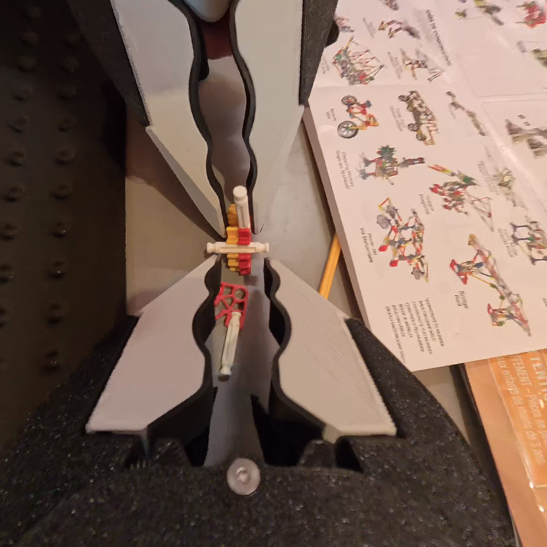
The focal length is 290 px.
Q: What depth does the camera see the orange box at (536, 468) at in centimetres?
A: ~14.5 centimeters
Q: Estimate the extra distance from the camera to the yellow rod at (330, 266) compared with pixel (50, 424). Answer in centimetres.
A: ~11.8 centimeters
Q: I'm checking: the dark studded mat at (12, 244) further than 20 centimeters from the camera? Answer yes or no.
A: no
